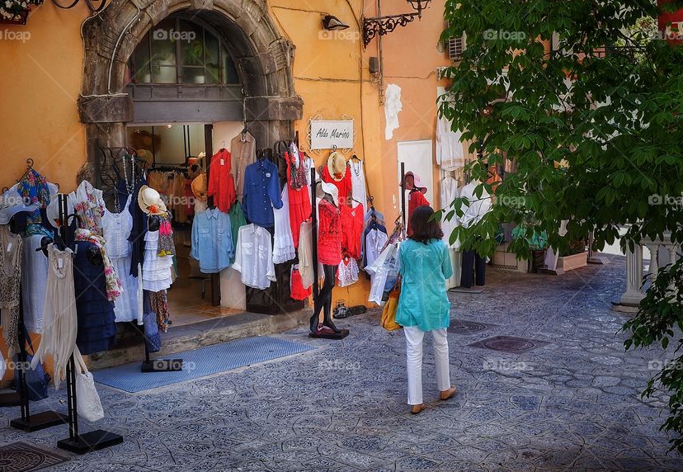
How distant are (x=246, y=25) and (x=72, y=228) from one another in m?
3.95

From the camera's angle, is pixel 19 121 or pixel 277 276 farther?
pixel 277 276

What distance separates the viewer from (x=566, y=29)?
207 inches

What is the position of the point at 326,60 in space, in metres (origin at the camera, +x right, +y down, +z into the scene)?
(-0.21, -2.40, 11.87)

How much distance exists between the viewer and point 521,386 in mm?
8687

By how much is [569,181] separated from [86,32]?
5.82 m

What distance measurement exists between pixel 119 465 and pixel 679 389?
4058 millimetres

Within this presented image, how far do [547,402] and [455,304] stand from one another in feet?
15.9

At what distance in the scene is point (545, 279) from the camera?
14.9 metres

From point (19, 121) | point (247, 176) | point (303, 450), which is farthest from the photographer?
point (247, 176)

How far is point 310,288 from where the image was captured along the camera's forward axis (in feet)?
37.7

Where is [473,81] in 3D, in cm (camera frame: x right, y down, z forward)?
(84, -99, 555)

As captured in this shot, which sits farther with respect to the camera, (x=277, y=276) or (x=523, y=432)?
(x=277, y=276)

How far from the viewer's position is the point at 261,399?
8.35 meters

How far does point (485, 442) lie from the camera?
712 centimetres

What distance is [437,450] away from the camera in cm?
695

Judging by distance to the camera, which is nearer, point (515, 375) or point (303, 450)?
point (303, 450)

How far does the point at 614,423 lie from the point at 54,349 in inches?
187

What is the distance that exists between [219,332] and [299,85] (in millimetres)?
3399

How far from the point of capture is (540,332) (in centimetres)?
1101

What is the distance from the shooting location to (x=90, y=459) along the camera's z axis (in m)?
6.75

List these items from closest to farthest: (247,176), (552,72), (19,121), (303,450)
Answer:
(552,72), (303,450), (19,121), (247,176)

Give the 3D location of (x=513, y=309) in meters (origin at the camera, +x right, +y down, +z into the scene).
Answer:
(2.45, 1.05, 12.48)
